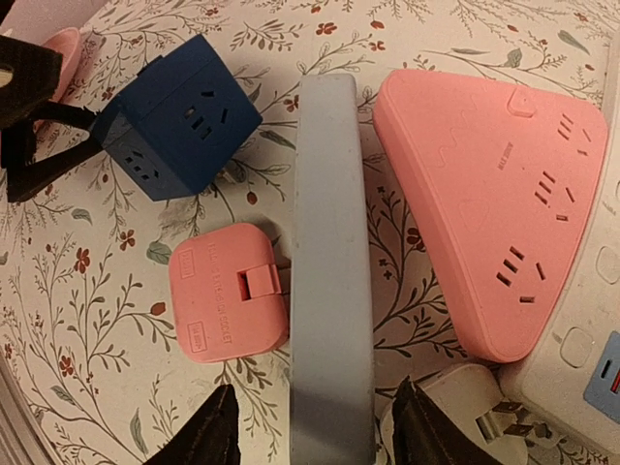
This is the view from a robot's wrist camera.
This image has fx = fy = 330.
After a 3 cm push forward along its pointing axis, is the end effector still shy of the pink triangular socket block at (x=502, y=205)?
Yes.
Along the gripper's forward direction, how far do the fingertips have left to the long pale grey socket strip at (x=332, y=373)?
0.6 cm.
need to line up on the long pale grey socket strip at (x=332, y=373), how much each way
Right 0.5 cm / up 0.6 cm.
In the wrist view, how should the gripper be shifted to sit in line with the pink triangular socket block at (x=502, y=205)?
Right 7.6 cm / up 4.6 cm.
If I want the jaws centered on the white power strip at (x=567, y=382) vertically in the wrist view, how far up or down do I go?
Down 1.0 cm.
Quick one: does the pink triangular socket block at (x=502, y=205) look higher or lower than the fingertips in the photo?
Higher.
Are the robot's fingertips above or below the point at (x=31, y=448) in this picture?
Above.
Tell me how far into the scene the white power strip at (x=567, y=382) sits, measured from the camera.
9.7 cm.
